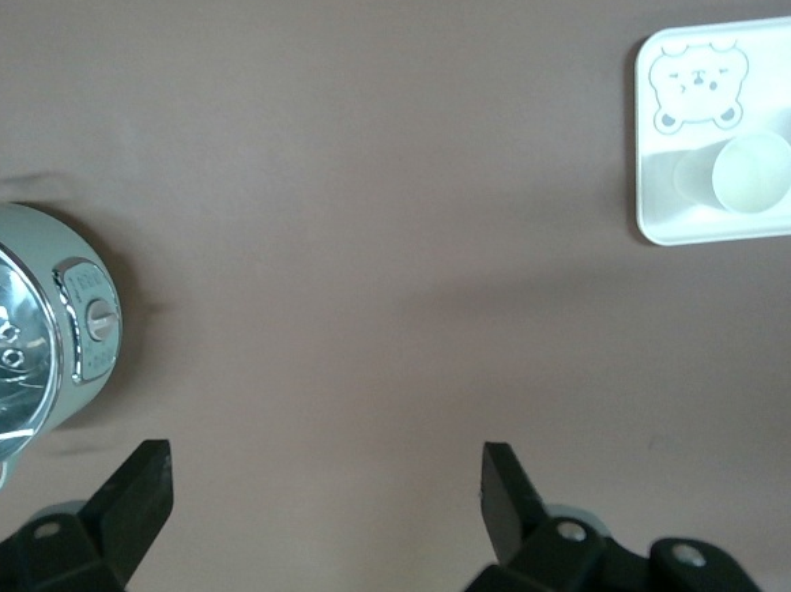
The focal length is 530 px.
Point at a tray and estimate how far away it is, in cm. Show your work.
Pixel: (662, 218)
Endpoints: (712, 25), (712, 241)
Size in pixels = 241 − 25 = 216 px
Real size ≈ 22.4 cm
Distance = focal length × real size / size in pixels = 530 × 22.4 / 216 = 55.0 cm
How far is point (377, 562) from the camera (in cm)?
64.2
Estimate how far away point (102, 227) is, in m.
0.581
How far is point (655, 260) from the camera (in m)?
0.580
